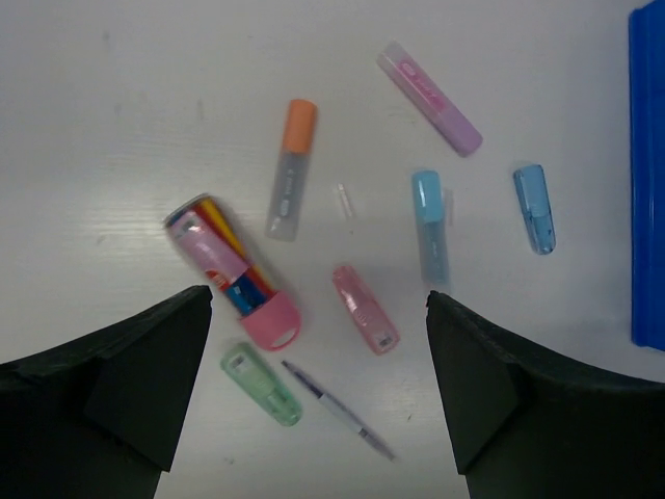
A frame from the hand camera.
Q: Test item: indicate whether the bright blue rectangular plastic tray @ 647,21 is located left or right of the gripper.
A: right
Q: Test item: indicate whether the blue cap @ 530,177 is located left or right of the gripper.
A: right
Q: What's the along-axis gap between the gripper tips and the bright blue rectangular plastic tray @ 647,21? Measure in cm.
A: roughly 33.1 centimetres
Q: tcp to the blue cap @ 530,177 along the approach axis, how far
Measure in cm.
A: roughly 21.0 centimetres
